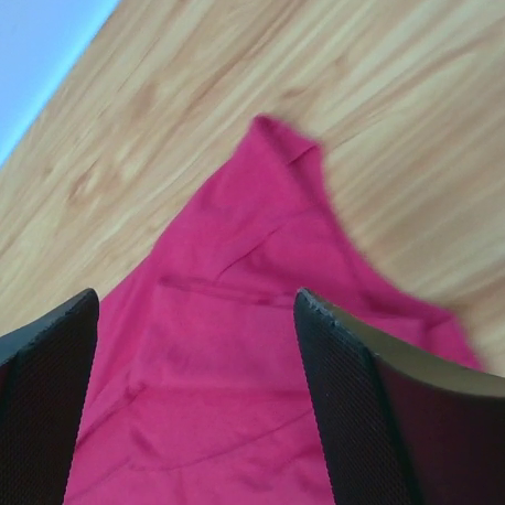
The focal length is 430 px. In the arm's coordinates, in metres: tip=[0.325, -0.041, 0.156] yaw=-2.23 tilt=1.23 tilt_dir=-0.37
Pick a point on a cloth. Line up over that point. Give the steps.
Cloth: at (199, 425)
Spot straight below the gripper: (345, 328)
Offset right in the picture ≈ -0.112 m
Offset up in the picture ≈ -0.063 m
Picture right, in the arm's axes = (cos(yaw), sin(yaw)) = (cos(-2.23), sin(-2.23)) = (-0.612, -0.790)
Picture up, in the arm's axes = (-sin(yaw), cos(yaw)) = (0.790, -0.612)
Move = offset right × picture right + offset up × picture up = -0.112 × (-0.612, -0.790) + (-0.063) × (0.790, -0.612) = (0.019, 0.127) m
New position = tip + move = (0.325, -0.041) + (0.019, 0.127) = (0.344, 0.086) m
Length of the move = √(0.019² + 0.127²) = 0.128 m
Already lined up (within 0.02 m)? 0.128 ≥ 0.02, so no
